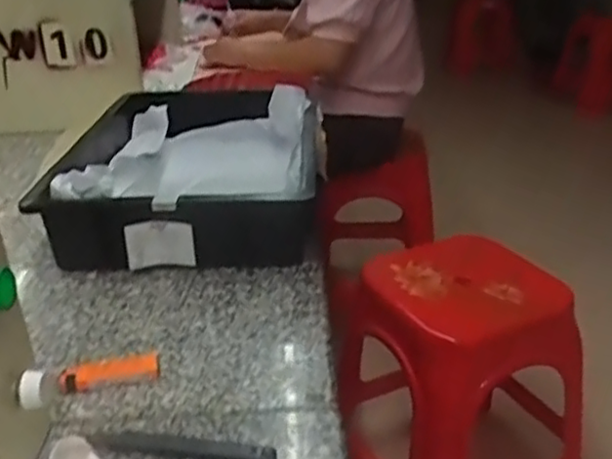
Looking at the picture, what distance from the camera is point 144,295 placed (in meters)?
0.71

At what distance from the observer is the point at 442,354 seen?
114.9 centimetres

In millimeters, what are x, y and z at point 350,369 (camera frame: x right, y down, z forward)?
(90, 280, 1367)

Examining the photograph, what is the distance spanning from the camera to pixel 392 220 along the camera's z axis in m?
2.09

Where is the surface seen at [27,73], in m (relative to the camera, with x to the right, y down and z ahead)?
(-0.474, -0.265, 1.174)

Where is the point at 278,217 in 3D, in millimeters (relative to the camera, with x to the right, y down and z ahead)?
(-29, -13, 723)

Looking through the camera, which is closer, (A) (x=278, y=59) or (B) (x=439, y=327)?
(B) (x=439, y=327)

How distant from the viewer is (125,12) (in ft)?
3.63

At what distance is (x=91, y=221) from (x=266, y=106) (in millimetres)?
418

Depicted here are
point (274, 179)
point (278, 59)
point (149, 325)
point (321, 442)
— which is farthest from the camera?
point (278, 59)

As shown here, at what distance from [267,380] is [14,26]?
844 mm

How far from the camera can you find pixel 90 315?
2.235 ft

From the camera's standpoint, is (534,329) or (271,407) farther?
(534,329)

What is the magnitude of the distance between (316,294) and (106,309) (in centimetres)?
21.1

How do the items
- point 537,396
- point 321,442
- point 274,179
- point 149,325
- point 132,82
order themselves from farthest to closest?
point 537,396, point 132,82, point 274,179, point 149,325, point 321,442

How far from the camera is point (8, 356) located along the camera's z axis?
1.528 ft

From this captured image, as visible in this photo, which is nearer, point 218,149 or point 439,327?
point 218,149

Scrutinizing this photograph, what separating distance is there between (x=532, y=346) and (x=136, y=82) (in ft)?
2.73

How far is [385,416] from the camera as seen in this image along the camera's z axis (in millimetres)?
1664

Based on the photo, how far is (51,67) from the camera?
1.17 m

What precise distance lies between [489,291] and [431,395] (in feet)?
0.71

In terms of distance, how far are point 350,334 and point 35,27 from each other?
2.527 ft

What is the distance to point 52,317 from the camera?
682 millimetres
